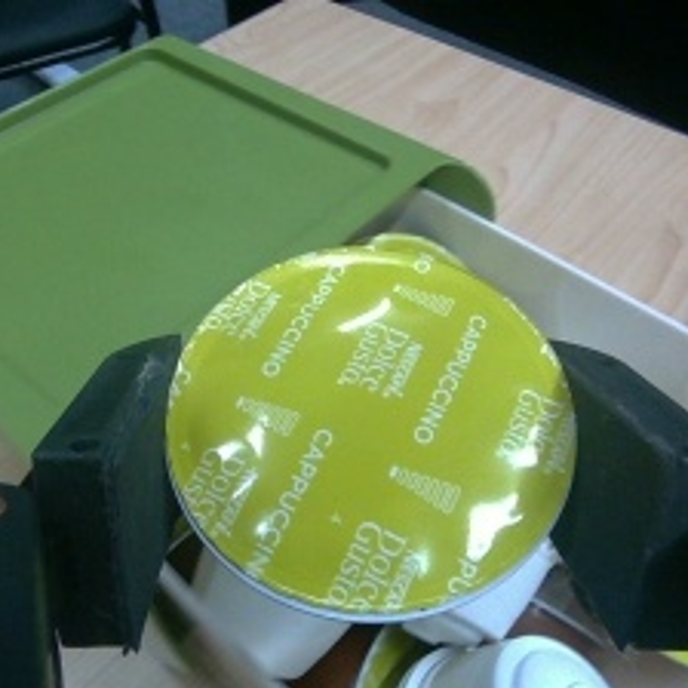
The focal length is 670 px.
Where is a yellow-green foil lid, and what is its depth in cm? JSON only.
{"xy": [373, 416], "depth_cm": 7.5}
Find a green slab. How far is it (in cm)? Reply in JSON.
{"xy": [47, 244], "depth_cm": 17.6}
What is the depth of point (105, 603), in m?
0.072
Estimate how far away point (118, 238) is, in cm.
17.7
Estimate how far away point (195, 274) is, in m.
0.166
